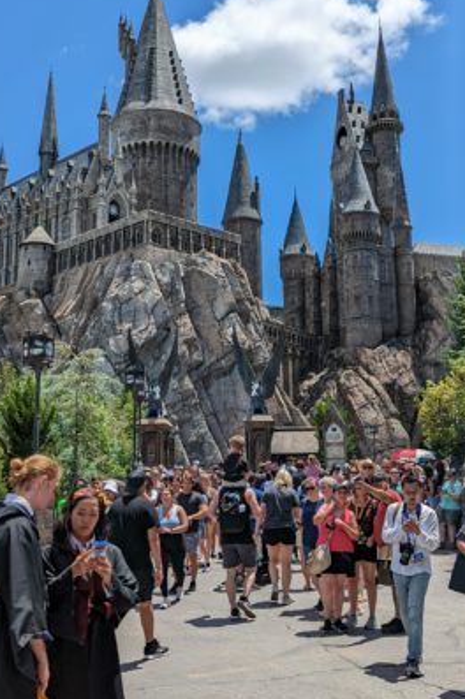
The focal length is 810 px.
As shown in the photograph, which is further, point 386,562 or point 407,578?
point 386,562

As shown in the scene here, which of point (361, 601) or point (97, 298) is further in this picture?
point (97, 298)

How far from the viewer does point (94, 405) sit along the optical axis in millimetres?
40254

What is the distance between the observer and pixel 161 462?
2973cm

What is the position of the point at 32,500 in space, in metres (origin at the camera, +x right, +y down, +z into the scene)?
(-0.96, 0.72, 3.84)

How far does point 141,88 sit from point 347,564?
7240 cm

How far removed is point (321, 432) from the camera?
6802cm

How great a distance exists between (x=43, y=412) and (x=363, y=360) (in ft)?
170

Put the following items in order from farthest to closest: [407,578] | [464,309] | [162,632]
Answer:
1. [464,309]
2. [162,632]
3. [407,578]

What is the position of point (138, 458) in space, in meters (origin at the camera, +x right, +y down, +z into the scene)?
(-3.51, 4.07, 29.96)

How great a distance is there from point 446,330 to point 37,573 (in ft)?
255

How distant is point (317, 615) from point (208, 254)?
61.9 meters

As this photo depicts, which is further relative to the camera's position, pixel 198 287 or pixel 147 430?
pixel 198 287

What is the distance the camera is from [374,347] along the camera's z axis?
7749 centimetres

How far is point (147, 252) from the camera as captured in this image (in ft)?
219

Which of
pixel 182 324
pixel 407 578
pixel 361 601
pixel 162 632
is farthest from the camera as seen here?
pixel 182 324

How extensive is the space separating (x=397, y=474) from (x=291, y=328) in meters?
61.5

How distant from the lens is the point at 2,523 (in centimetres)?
363

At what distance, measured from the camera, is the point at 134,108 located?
74858 mm

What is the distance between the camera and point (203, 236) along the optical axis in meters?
72.3

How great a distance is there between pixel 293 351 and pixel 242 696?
73362mm

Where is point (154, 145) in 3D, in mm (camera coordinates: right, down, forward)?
(-7106, -18500, 74415)

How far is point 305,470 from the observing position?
16.3 meters
